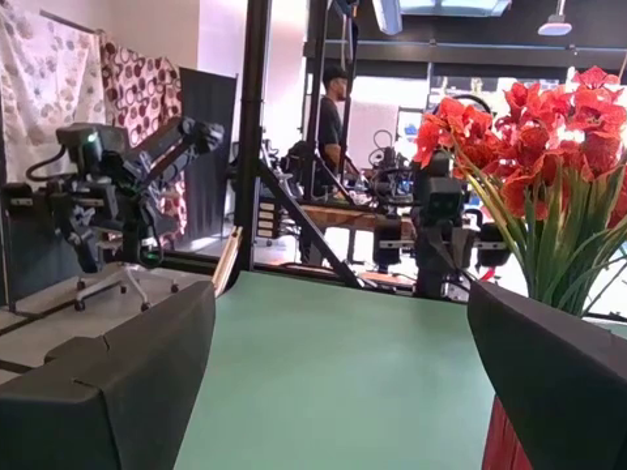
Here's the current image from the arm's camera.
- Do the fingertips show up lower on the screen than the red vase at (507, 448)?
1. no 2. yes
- 1. no
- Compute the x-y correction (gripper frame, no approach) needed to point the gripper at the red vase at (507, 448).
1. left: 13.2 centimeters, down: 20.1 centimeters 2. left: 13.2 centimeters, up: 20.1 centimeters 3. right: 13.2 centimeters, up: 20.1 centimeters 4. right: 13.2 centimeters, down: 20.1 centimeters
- 4. right: 13.2 centimeters, down: 20.1 centimeters
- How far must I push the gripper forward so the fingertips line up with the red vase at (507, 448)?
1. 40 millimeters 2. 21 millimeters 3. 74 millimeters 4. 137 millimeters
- 4. 137 millimeters
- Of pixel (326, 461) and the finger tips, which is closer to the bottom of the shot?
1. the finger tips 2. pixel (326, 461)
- 2. pixel (326, 461)
